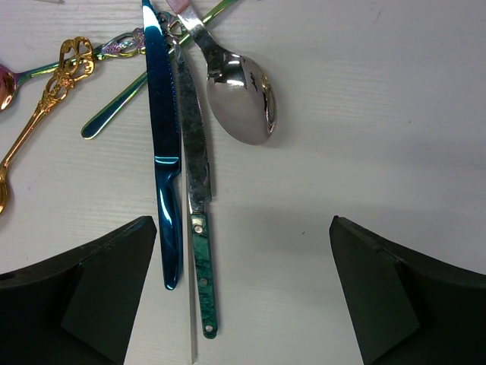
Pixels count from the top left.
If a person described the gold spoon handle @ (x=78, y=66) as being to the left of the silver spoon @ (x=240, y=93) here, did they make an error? no
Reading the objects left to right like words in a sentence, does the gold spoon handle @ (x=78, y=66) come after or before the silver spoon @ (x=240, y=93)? before
